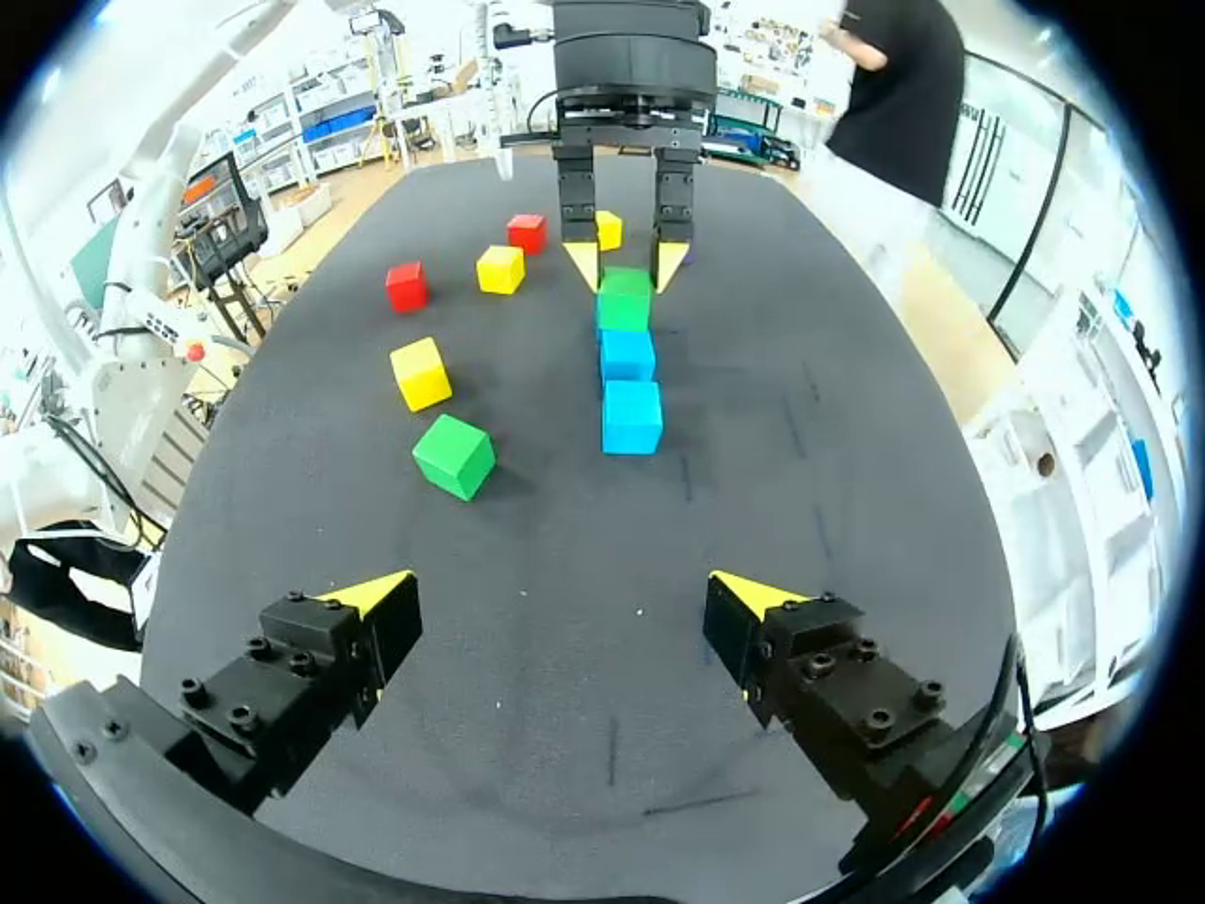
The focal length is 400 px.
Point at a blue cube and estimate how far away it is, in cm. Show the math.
Position in the image: (629, 403)
Edge pixels: (632, 383), (632, 454)
Span in pixels = 454 - 383 = 71 px
Real span ~ 4.0 cm
Depth = focal length * real span / span in pixels = 400 * 4.0 / 71 = 22.5 cm
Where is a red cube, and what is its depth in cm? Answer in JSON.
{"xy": [407, 281], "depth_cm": 28.6}
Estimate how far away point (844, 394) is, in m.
0.258
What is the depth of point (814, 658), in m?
0.055
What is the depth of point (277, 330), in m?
0.308
